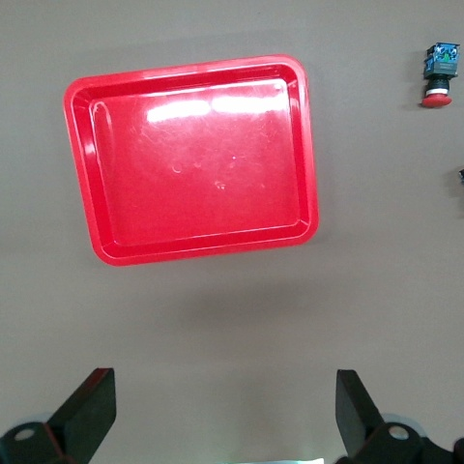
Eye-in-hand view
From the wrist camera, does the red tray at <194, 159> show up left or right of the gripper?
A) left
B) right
A
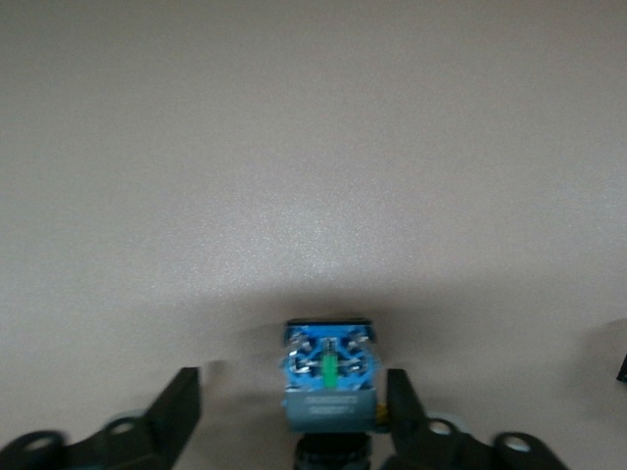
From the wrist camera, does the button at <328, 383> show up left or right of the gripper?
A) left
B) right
B
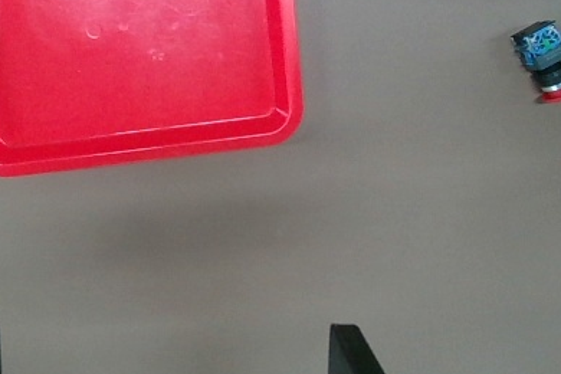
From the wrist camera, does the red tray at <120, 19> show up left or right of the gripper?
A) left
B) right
A
